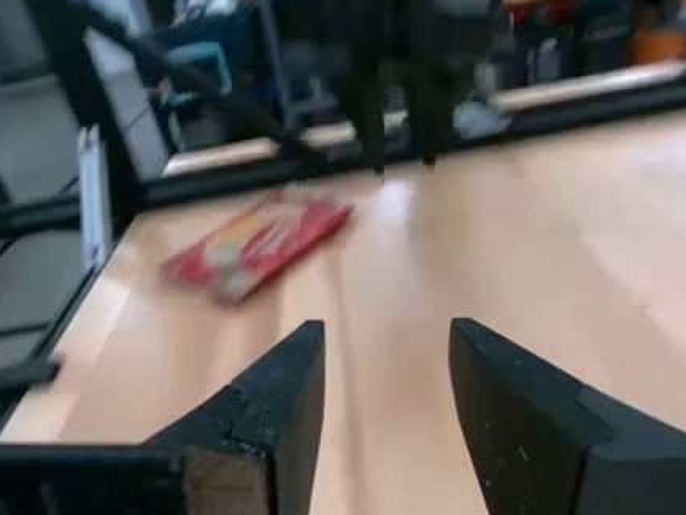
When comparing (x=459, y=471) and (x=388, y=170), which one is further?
(x=388, y=170)

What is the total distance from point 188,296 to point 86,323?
0.084 meters

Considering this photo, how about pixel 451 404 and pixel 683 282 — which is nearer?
pixel 451 404

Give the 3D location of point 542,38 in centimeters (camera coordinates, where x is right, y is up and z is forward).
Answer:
(93.7, 102.8, 240.6)

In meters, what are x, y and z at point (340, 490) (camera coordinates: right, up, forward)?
(-0.001, -0.113, 0.250)

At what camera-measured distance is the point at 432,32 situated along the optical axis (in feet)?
1.095

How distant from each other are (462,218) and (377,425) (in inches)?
8.90

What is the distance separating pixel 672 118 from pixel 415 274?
0.374 m

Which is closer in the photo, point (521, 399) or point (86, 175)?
point (521, 399)

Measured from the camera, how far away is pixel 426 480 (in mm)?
247

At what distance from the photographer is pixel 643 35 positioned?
2446 millimetres

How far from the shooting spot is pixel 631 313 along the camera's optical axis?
318 millimetres

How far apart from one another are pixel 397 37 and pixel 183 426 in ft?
1.126

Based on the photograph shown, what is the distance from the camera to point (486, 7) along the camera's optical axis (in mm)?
316

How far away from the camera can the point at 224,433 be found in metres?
0.060

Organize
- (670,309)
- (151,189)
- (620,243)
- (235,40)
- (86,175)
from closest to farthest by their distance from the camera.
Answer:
1. (670,309)
2. (620,243)
3. (86,175)
4. (151,189)
5. (235,40)

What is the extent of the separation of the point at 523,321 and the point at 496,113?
34.3 centimetres

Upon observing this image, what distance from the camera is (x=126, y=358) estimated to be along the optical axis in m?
0.366

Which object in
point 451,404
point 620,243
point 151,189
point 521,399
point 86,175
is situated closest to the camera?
point 521,399

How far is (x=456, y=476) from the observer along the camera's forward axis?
0.808 feet

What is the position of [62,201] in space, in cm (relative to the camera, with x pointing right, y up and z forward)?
(-33.9, 6.8, 61.3)

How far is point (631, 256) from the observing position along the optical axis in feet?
1.199

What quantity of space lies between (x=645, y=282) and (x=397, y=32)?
0.773 ft
